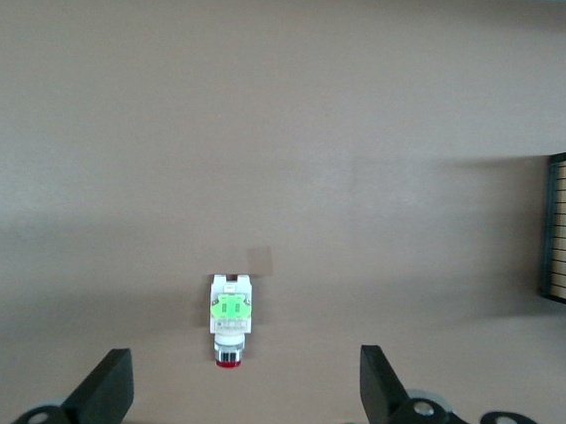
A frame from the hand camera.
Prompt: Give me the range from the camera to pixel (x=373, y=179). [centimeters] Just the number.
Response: 39.3

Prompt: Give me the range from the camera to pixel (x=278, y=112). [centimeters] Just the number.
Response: 37.5

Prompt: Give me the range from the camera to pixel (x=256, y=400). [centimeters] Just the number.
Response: 37.7

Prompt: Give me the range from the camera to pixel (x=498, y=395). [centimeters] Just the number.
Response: 42.2

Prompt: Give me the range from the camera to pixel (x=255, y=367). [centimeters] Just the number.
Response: 37.6

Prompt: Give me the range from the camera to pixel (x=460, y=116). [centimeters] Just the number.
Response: 40.8

